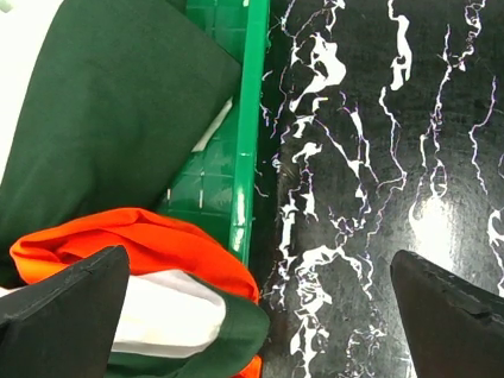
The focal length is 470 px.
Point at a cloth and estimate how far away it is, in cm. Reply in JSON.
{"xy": [130, 82], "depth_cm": 31.0}
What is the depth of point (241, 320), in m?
0.241
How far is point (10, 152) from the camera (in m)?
0.310
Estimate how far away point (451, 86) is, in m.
0.324
